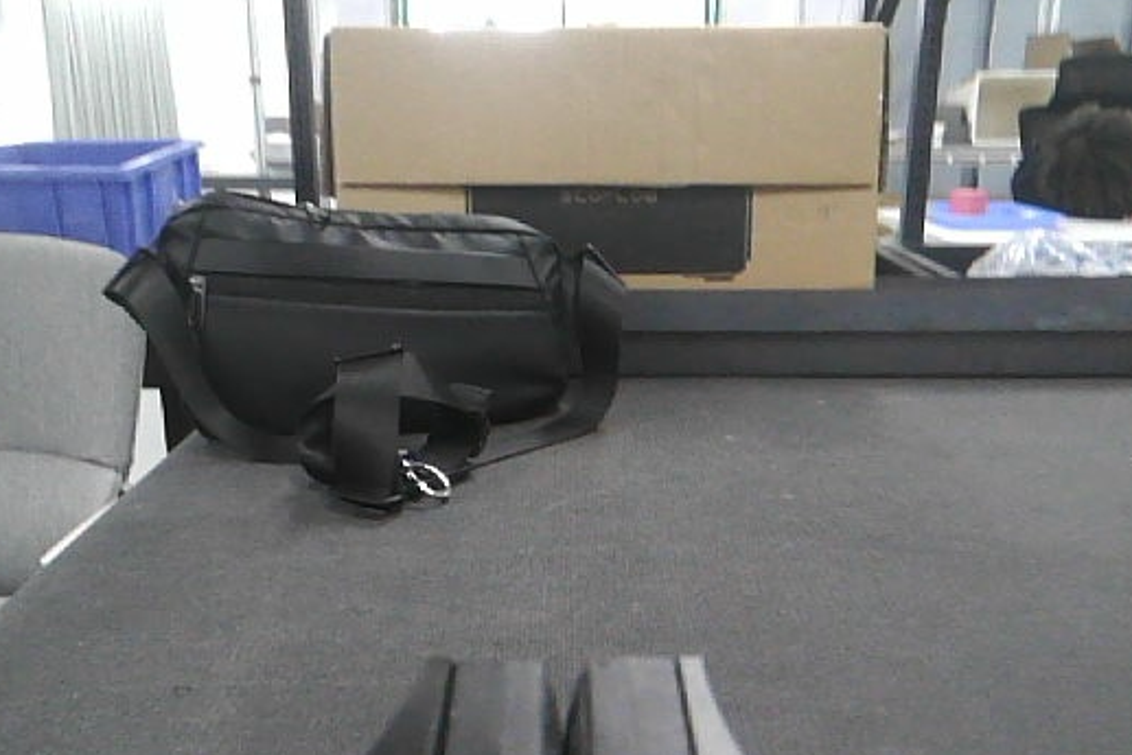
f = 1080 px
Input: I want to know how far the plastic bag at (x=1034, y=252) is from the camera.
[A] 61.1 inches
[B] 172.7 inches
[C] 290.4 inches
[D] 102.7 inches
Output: [A]
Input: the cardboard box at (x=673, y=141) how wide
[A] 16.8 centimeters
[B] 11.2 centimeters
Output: [A]
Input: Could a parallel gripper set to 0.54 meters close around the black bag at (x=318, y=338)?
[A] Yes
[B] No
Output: [A]
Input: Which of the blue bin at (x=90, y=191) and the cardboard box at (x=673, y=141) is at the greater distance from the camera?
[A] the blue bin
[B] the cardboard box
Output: [A]
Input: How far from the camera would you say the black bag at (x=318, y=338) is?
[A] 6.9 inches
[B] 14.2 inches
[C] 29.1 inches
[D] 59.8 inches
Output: [C]
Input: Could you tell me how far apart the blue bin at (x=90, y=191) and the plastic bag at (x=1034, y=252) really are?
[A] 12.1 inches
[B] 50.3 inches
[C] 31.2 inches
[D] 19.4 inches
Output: [B]
